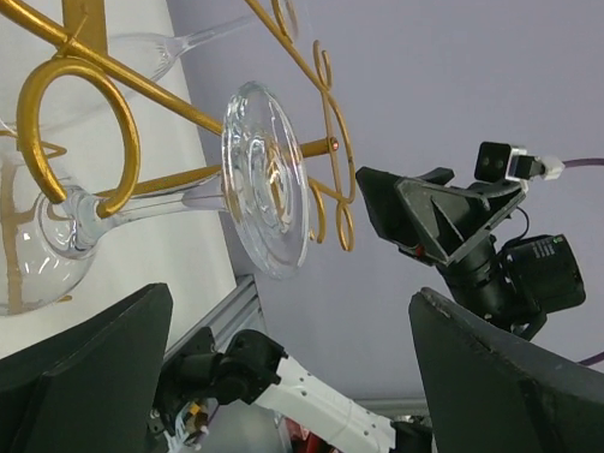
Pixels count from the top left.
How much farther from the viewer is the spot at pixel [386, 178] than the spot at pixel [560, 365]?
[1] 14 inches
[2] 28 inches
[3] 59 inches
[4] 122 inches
[1] 14 inches

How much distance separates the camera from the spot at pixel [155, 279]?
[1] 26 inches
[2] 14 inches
[1] 26 inches

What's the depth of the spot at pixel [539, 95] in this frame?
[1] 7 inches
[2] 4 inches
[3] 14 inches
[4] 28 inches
[4] 28 inches

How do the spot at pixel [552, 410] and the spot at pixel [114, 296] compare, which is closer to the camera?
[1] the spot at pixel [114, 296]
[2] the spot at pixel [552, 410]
[2] the spot at pixel [552, 410]

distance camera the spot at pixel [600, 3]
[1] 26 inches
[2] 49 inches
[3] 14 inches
[1] 26 inches

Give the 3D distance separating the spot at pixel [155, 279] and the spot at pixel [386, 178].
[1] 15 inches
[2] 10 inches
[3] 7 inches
[1] 15 inches

